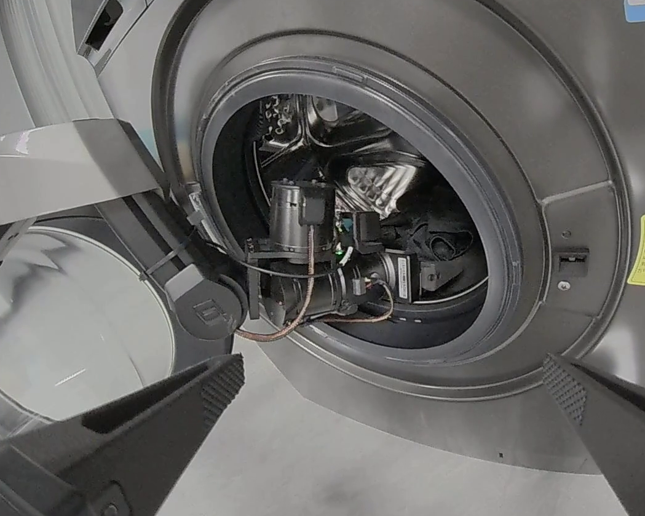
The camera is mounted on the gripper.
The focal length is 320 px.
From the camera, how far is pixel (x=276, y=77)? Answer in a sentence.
I'd estimate 189 mm.
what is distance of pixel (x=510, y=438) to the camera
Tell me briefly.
353 mm from the camera.
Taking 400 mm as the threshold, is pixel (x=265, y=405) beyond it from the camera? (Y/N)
Y
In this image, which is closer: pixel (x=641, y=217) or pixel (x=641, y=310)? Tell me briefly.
Pixel (x=641, y=217), it seems.
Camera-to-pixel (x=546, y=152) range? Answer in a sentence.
The depth is 130 mm.
